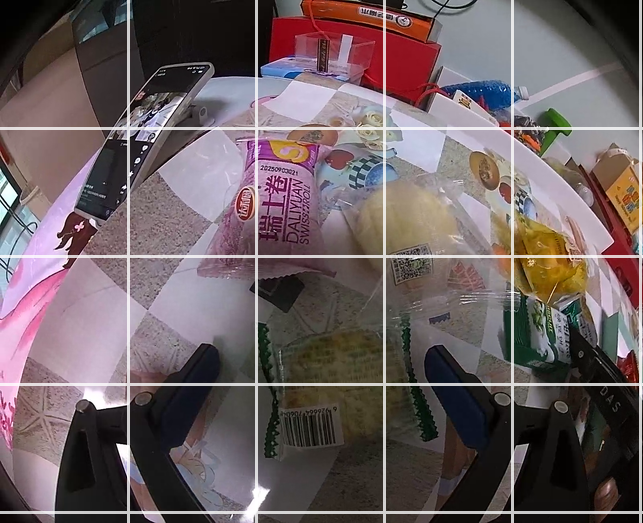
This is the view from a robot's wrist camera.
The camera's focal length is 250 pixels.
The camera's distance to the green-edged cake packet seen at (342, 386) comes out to 9.3cm.
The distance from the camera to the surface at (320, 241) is 11.7cm.
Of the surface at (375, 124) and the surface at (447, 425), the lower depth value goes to the surface at (447, 425).
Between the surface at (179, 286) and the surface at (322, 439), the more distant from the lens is the surface at (179, 286).
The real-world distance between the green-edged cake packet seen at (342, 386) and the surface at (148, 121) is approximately 23.0cm.
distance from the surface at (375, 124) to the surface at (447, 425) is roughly 24.7cm
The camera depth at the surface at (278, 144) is 12.7cm.
